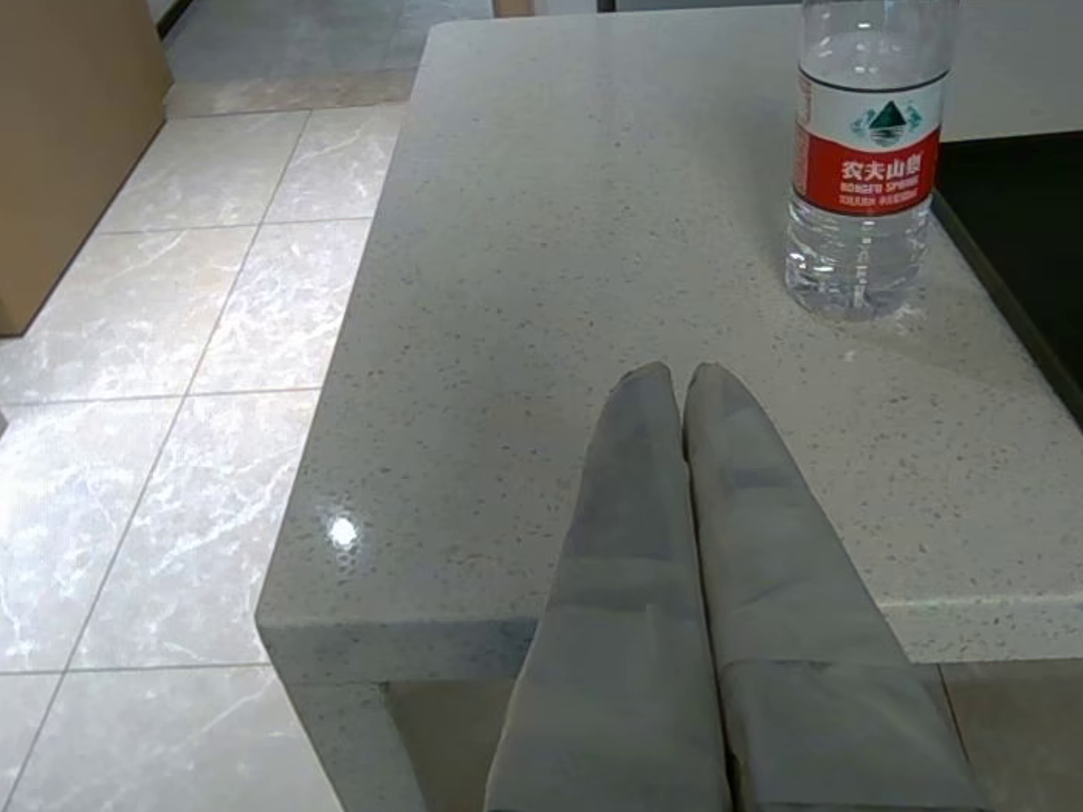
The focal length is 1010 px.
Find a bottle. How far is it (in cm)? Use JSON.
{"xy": [876, 36], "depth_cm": 42.4}
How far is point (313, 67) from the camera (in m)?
3.099
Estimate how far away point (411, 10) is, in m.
3.422
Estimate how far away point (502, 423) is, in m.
0.475
